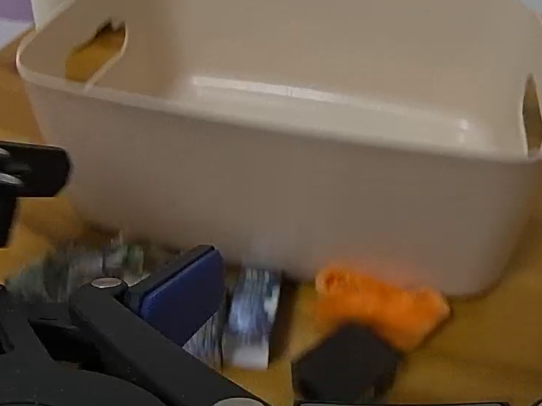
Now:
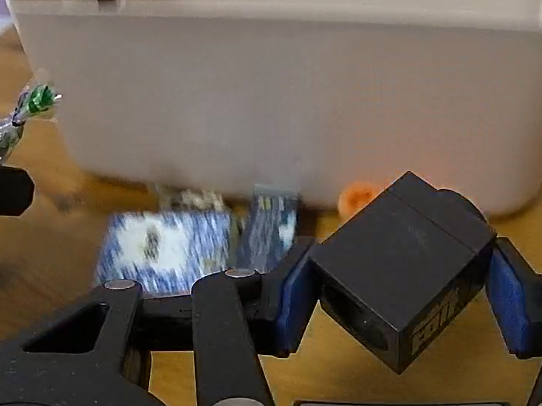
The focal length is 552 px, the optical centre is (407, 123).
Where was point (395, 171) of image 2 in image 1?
[369, 258]
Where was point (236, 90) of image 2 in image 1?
[233, 180]
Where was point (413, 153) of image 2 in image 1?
[389, 247]
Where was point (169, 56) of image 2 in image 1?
[173, 144]
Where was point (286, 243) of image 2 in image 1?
[270, 315]
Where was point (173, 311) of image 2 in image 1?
on the gripper
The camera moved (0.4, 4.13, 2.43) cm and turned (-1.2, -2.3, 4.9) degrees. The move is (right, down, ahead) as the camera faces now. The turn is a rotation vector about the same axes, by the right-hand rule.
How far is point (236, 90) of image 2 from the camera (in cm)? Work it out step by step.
Match in image 1: (233, 180)
Lens distortion: too large to triangulate
Depth ≈ 22.2 cm
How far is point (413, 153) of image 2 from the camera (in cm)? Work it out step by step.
Match in image 1: (389, 247)
Lens distortion: small
Without the rotation = (389, 247) rotated by (1.2, 2.3, -4.9) degrees = (421, 235)
Shift in y = 235 - 153 = 82 px
Pixels from centre = 235 - 123 = 112 px
Depth = (focal length × move down - pixels from centre × move ahead) / shift = (552 × 4.13 - 112 × 2.43) / 82 = (2279.76 - 272.16) / 82 = 2007.6 / 82 = 24.5 cm
